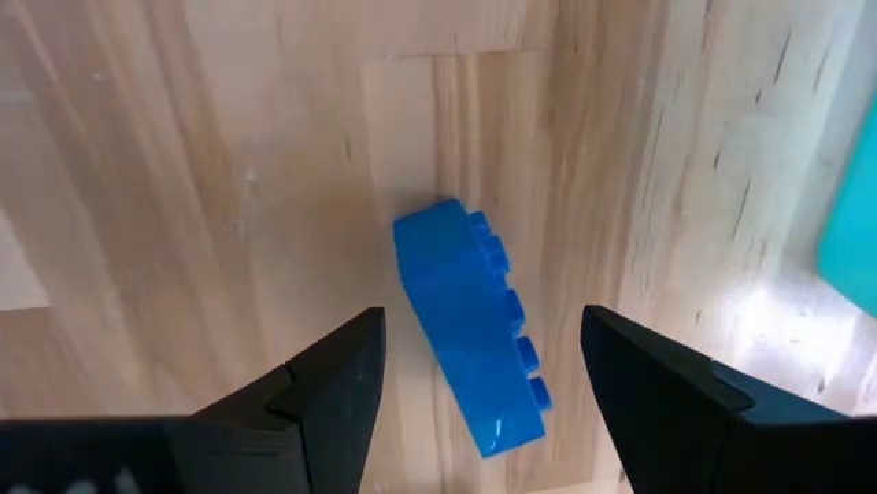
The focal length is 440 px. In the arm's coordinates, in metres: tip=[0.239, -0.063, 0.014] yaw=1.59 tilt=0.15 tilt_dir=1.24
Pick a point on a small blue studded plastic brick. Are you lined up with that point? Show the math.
Small blue studded plastic brick: at (470, 327)
Spot straight below the gripper: (490, 322)
Gap right in the image ≈ -0.006 m
Gap up in the image ≈ 0.002 m
Image right, in the arm's axes = (cos(yaw), sin(yaw)) = (cos(1.59), sin(1.59)) = (-0.019, 1.000)
Image up, in the arm's axes = (-sin(yaw), cos(yaw)) = (-1.000, -0.019)
Move = gap right × image right + gap up × image up = -0.006 × (-0.019, 1.000) + 0.002 × (-1.000, -0.019) = (-0.002, -0.006) m
Goal = tip + move = (0.239, -0.063) + (-0.002, -0.006) = (0.237, -0.069) m
Length of the move = √((-0.002)² + (-0.006)²) = 0.006 m
Lined up (within 0.02 m)? 0.006 < 0.02, so yes
